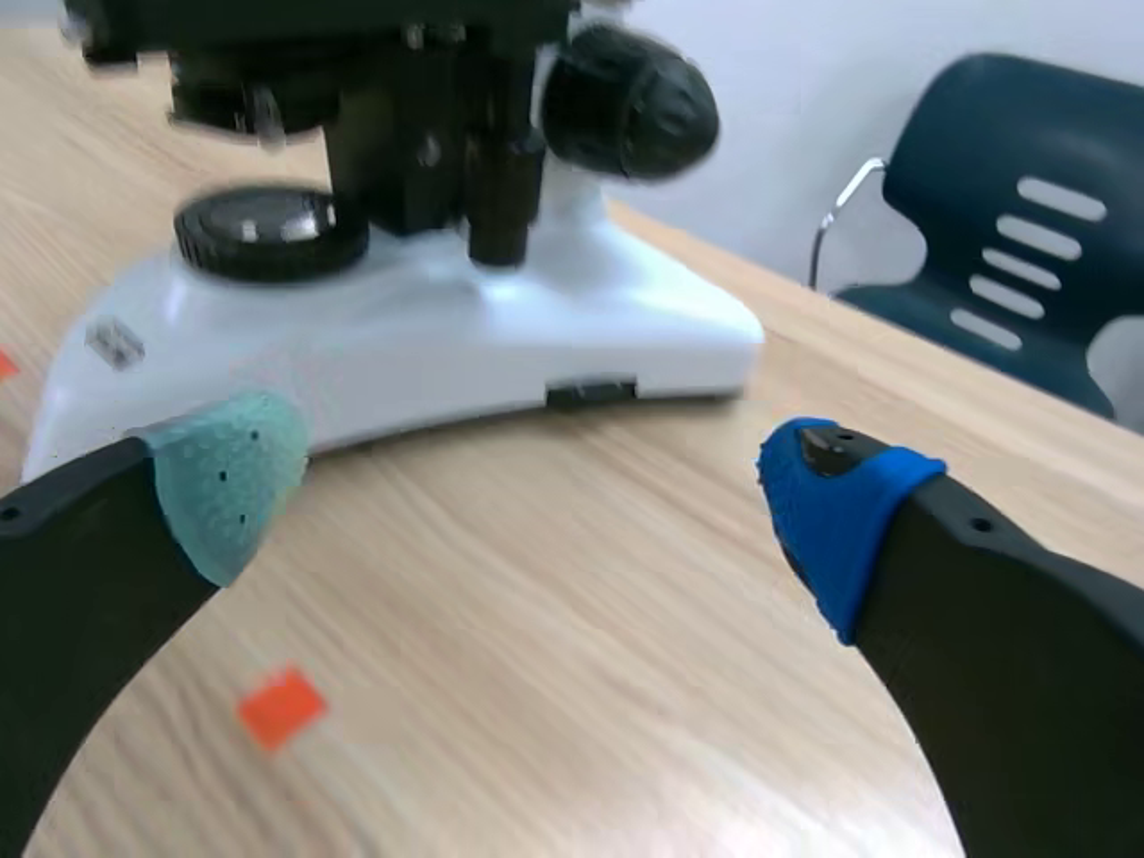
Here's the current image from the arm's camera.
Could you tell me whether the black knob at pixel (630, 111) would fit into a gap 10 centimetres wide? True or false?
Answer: True
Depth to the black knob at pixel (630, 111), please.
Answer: Around 25.2 centimetres
